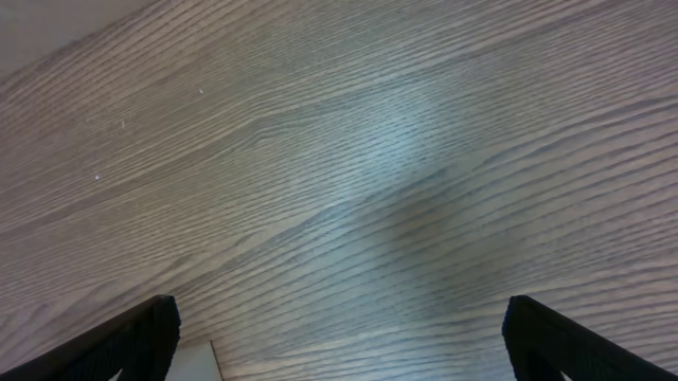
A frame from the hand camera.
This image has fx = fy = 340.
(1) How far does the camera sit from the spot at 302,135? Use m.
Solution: Roughly 0.319 m
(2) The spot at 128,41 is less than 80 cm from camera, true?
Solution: Yes
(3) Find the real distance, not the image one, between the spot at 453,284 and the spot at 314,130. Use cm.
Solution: Roughly 18.4 cm
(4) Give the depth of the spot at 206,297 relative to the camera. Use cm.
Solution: Roughly 34.2 cm
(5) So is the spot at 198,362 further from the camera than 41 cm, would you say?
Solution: No
